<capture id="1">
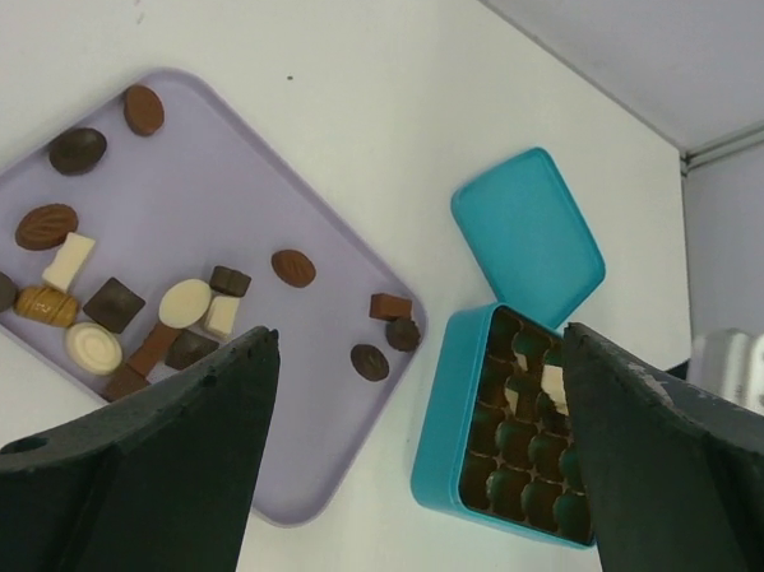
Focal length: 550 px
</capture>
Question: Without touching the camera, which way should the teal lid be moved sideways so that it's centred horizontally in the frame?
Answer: left

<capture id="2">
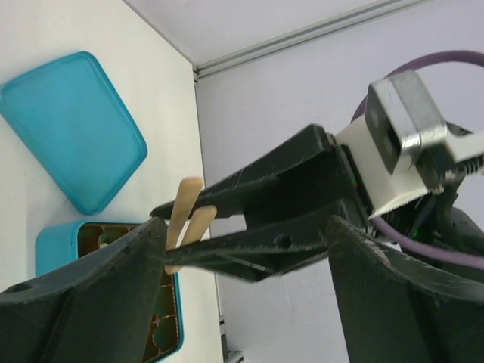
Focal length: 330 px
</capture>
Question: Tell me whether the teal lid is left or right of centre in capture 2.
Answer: left

